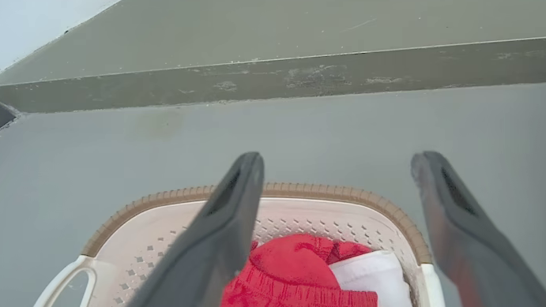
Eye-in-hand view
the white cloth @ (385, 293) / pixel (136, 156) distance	43 centimeters.
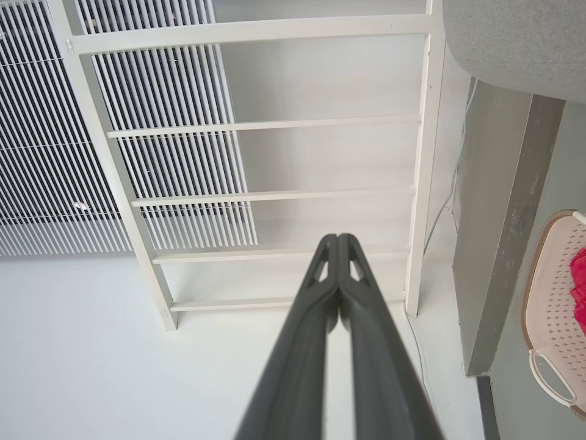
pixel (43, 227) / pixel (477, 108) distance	155 centimeters.
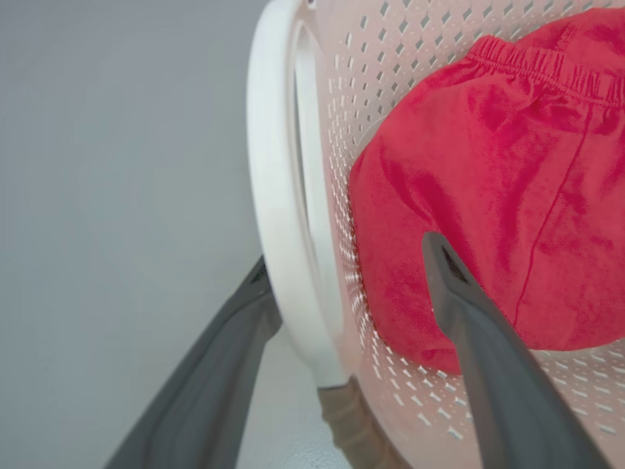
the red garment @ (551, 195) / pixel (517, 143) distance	3 centimeters.
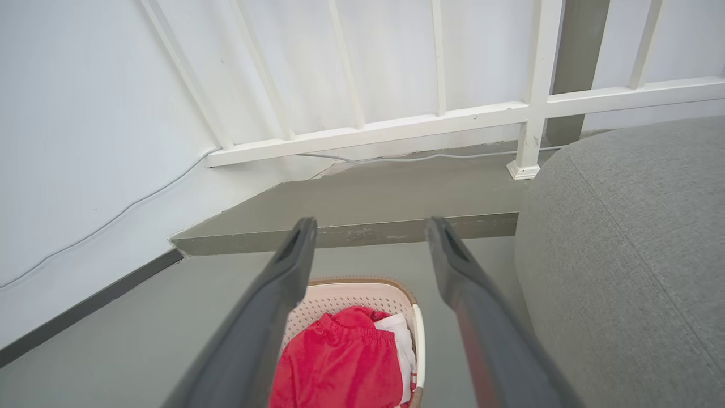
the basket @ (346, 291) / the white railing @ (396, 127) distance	40 centimeters.
